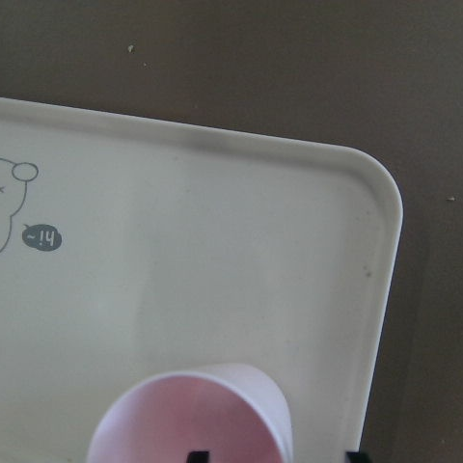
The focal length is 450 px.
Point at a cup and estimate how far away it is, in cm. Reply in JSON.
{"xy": [190, 424], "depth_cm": 23.3}
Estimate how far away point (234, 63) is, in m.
0.261
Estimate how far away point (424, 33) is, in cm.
23.9
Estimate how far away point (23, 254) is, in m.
0.275
